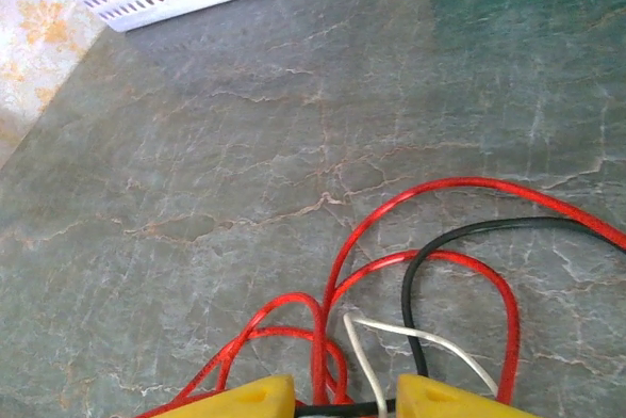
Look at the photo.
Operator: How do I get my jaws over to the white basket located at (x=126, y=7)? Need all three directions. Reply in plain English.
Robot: The fingertips need to go 7.9 in to the left, 3.8 in up and 14.3 in forward.
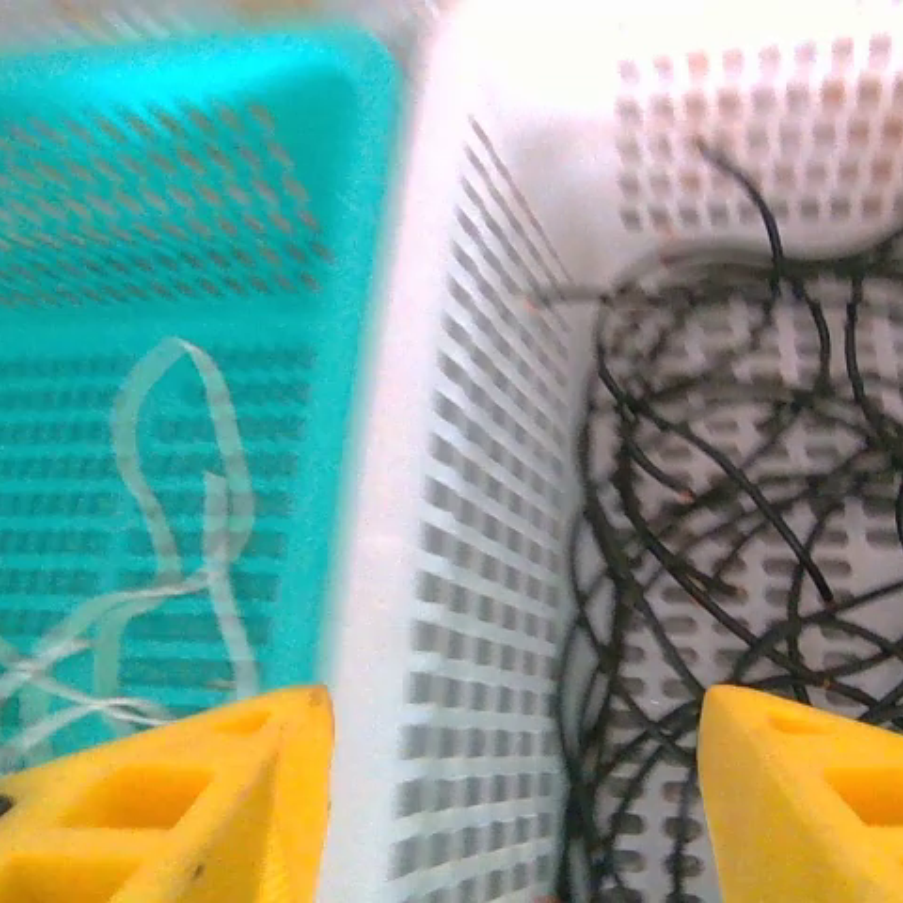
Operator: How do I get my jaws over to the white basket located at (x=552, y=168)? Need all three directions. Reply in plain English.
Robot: The fingertips need to go 0.4 in to the right, 1.9 in up and 7.2 in forward.
